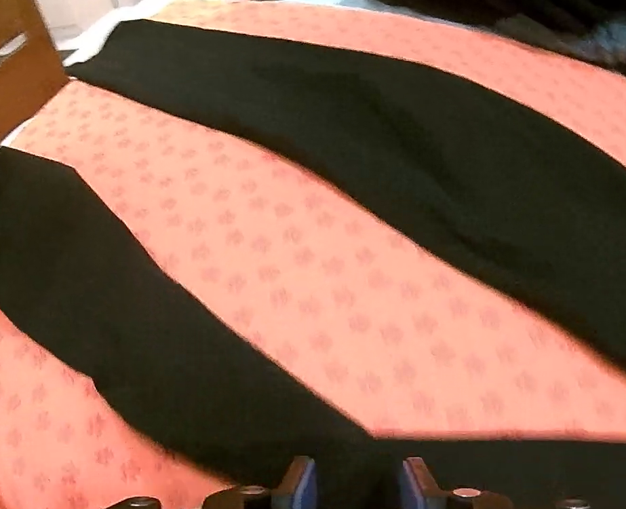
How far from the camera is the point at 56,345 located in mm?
261

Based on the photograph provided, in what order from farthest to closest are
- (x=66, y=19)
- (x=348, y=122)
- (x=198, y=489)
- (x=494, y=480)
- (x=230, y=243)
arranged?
(x=66, y=19) > (x=348, y=122) > (x=230, y=243) > (x=198, y=489) > (x=494, y=480)

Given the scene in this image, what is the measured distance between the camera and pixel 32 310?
10.80 inches

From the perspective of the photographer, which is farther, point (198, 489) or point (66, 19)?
point (66, 19)

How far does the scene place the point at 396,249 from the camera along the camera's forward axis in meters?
0.286

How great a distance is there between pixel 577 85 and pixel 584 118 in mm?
53

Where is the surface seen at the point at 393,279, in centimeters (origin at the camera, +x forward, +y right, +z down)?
(27.4, 4.4, 1.4)

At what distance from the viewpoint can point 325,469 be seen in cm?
19.4

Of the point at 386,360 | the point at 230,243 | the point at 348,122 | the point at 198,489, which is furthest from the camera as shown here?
the point at 348,122

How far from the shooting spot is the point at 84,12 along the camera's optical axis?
233.9 centimetres

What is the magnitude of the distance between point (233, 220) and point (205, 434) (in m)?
0.140

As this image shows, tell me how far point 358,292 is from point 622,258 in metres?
0.154

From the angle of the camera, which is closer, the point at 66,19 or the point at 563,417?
the point at 563,417

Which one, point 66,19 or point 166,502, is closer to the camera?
point 166,502

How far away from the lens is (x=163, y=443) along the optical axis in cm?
22.1

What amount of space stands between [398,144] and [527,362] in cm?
16.3

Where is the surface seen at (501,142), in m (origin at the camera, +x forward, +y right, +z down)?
(0.307, 0.119, -0.076)

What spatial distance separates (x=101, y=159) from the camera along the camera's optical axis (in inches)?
14.45

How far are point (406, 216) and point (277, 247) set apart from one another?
0.254ft

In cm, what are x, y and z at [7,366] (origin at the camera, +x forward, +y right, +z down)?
(26.1, -18.6, 5.8)

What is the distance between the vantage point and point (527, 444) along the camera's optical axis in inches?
7.76

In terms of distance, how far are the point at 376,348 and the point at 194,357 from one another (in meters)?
0.090

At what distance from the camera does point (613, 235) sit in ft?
0.849
